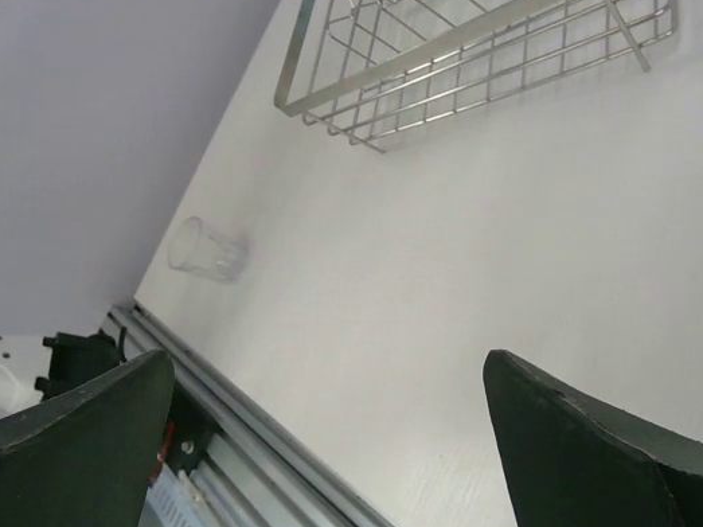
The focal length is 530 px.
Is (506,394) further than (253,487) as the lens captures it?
No

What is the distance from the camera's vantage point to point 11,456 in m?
0.074

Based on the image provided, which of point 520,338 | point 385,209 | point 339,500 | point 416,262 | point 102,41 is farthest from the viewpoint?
point 102,41

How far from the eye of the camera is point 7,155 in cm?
71.2

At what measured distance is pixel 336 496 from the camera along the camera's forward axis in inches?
15.86

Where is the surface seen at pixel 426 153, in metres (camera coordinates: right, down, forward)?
(0.067, -0.098, 0.478)

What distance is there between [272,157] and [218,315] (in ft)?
0.681

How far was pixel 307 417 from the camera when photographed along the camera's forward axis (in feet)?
1.495

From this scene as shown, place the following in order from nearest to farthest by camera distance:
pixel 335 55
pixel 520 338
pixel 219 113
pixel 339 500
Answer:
1. pixel 520 338
2. pixel 339 500
3. pixel 335 55
4. pixel 219 113

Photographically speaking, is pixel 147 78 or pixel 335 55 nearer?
pixel 335 55

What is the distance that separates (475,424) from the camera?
34.7 centimetres

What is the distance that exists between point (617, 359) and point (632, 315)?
2.8 centimetres

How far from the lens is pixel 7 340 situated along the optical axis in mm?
477

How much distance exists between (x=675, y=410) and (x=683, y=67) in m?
0.219

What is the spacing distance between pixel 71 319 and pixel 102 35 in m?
0.426

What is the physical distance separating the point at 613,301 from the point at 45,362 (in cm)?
48.4

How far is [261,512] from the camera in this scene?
447 millimetres

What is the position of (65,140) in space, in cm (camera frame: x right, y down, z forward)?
(-41.3, -17.7, 75.3)

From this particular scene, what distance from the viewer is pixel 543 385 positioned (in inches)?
4.42

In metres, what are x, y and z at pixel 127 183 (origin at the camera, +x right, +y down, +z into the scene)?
(-0.352, -0.125, 0.820)

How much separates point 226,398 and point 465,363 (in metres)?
0.283

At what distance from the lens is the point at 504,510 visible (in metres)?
0.313

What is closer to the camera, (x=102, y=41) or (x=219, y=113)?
(x=102, y=41)
